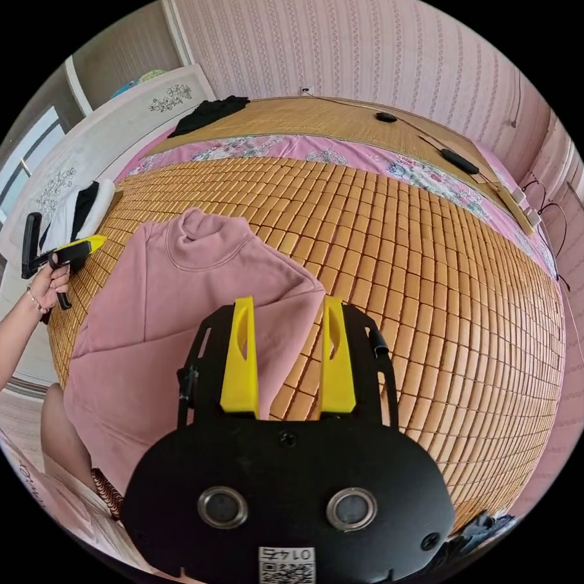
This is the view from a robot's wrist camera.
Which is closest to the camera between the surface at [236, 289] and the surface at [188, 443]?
surface at [188, 443]
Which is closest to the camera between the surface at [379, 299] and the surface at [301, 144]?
surface at [379, 299]
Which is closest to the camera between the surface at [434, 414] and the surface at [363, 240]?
surface at [434, 414]
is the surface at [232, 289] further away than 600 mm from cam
no
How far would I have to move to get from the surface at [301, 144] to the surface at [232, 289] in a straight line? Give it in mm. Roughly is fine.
495
